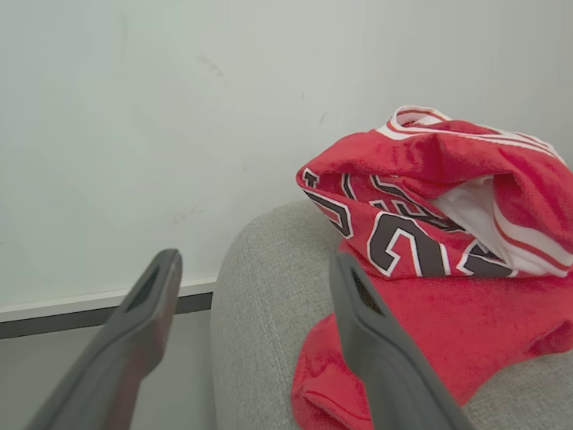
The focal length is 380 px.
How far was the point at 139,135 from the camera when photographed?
20.34 inches

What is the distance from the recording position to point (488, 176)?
8.07 inches

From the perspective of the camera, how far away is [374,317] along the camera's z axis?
8.1cm

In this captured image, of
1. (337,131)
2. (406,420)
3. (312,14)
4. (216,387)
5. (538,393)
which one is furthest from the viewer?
(337,131)

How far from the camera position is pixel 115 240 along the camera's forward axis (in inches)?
22.81

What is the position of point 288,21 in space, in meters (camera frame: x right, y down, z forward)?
(0.001, -0.251, 0.500)

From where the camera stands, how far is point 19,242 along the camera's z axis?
539 millimetres

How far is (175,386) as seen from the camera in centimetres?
55.0

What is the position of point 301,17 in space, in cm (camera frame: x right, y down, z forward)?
(1.8, -25.6, 50.2)

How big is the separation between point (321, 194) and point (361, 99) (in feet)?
1.200

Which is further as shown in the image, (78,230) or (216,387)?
(78,230)

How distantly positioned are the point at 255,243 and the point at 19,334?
0.551 m

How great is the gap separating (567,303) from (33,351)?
721mm

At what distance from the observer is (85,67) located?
0.461 metres

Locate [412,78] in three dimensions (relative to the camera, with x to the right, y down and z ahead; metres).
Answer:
(0.184, -0.201, 0.577)

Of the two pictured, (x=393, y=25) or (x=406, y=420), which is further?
(x=393, y=25)

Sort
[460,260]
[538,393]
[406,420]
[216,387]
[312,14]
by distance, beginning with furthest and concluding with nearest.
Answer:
[312,14], [216,387], [460,260], [538,393], [406,420]

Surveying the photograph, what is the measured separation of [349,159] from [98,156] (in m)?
0.408

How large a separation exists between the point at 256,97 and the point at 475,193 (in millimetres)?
382

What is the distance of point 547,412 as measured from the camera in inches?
6.41

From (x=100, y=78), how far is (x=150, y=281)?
1.556ft

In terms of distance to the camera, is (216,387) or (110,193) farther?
(110,193)

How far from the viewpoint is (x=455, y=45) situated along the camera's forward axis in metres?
0.568
